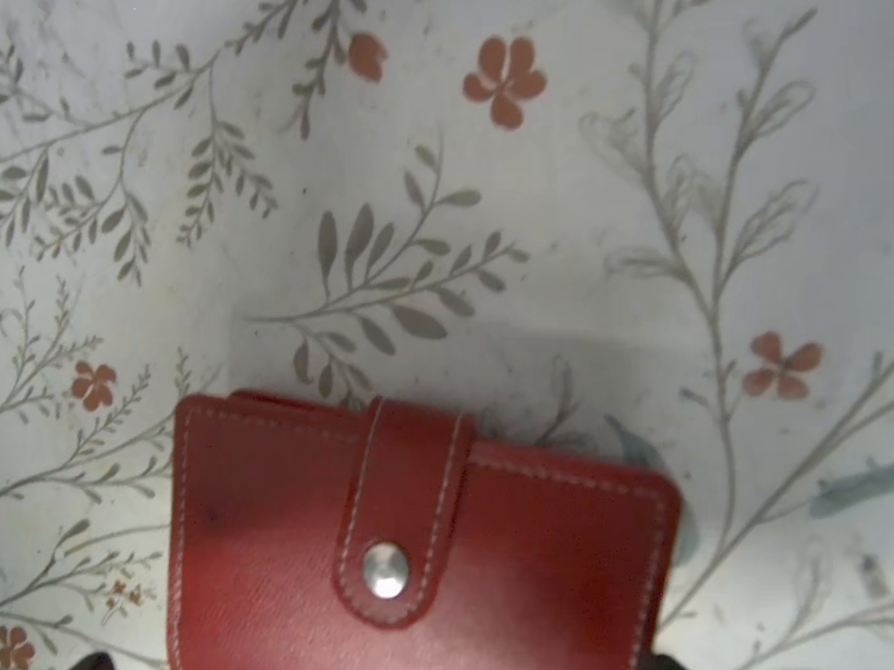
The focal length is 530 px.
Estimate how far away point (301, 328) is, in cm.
13.1
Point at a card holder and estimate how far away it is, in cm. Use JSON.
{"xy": [290, 640], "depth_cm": 11.5}
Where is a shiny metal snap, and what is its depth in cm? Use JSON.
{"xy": [384, 570], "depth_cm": 10.4}
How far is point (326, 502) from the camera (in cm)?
10.8
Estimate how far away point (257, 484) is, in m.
0.11
